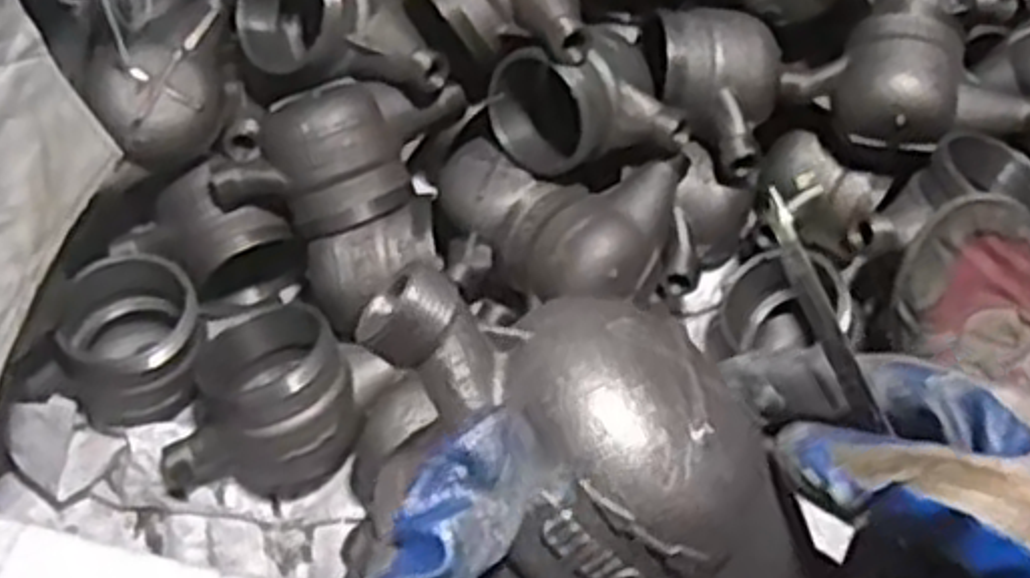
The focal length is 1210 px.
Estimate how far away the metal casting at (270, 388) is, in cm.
70.6
